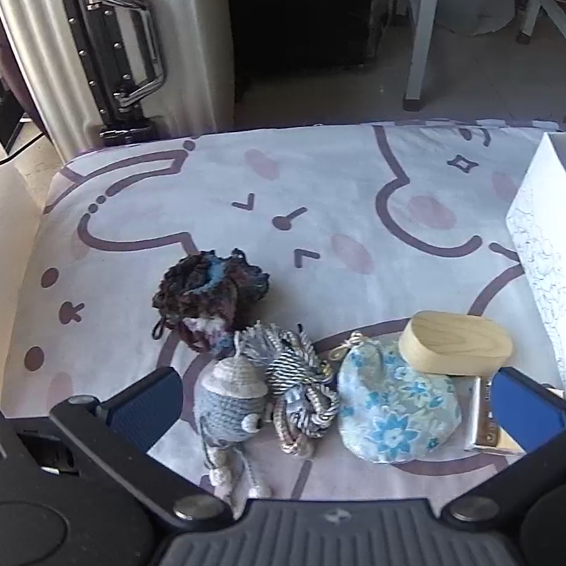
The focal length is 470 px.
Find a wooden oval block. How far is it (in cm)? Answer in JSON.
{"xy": [455, 345], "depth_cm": 33.2}
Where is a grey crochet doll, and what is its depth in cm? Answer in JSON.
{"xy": [231, 395], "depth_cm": 29.1}
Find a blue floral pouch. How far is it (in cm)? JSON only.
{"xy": [394, 407], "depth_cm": 31.0}
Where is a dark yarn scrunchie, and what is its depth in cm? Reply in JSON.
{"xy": [210, 292], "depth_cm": 32.4}
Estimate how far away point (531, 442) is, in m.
0.108
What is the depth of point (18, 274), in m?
0.411
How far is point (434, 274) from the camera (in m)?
0.412
